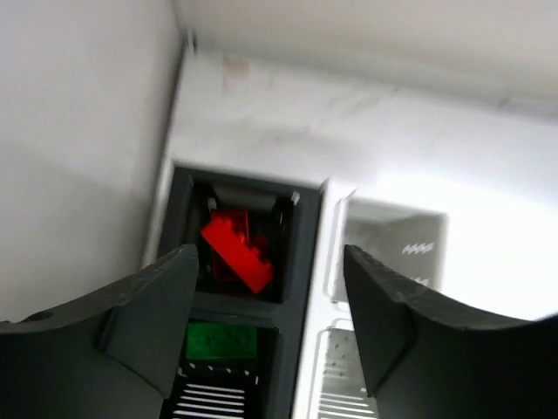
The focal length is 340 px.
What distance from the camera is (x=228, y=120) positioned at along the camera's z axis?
37.4 cm

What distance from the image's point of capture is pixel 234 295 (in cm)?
23.6

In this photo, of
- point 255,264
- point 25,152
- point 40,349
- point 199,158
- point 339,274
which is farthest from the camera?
point 199,158

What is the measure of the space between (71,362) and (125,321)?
2.1cm

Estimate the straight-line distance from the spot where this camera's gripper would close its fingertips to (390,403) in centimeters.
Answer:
7.8

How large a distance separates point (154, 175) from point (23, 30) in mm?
216

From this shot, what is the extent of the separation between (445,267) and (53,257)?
26.3 cm

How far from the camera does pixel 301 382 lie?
0.225 m

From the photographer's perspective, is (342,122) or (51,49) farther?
(342,122)

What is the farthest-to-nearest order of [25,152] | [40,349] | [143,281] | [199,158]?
1. [199,158]
2. [25,152]
3. [143,281]
4. [40,349]

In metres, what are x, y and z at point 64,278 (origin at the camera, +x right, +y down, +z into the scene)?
(-0.147, 0.044, 0.229)

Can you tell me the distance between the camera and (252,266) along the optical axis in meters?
0.260

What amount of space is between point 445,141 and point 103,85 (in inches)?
13.90

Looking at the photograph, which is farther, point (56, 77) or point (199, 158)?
point (199, 158)

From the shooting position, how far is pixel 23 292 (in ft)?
0.616

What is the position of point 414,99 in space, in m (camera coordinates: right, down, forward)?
(0.156, -0.135, 0.397)

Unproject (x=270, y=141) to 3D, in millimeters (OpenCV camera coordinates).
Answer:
(-12, -80, 376)

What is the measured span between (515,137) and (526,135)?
14 millimetres

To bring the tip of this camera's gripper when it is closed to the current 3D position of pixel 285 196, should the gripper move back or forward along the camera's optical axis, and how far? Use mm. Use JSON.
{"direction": "forward", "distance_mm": 94}

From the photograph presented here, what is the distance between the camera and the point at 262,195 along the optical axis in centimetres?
25.2

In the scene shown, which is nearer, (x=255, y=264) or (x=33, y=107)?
(x=33, y=107)

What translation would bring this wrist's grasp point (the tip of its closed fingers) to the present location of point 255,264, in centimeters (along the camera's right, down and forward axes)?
(-1.4, 2.2, 11.1)

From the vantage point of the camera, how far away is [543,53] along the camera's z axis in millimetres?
351

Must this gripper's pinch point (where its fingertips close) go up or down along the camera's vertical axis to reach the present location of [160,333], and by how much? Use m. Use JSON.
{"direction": "down", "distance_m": 0.022}

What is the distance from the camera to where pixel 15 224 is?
0.172 m

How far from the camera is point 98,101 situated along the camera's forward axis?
0.236 meters

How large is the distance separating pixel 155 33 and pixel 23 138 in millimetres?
205
